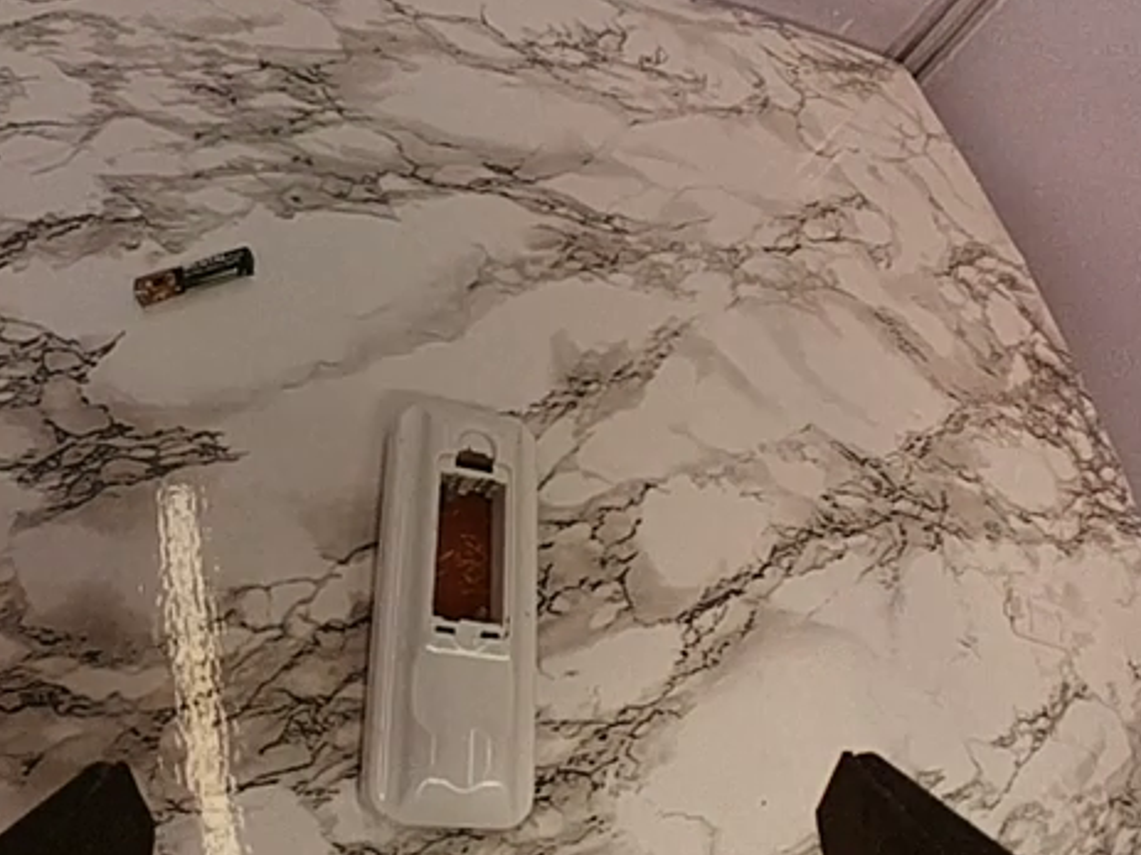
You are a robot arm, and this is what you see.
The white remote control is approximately 4.9 cm in width.
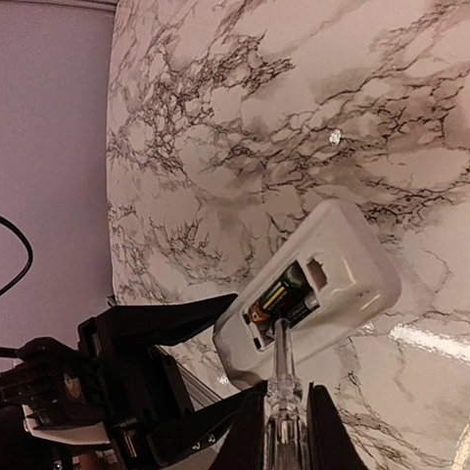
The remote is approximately 4.6 cm in width.
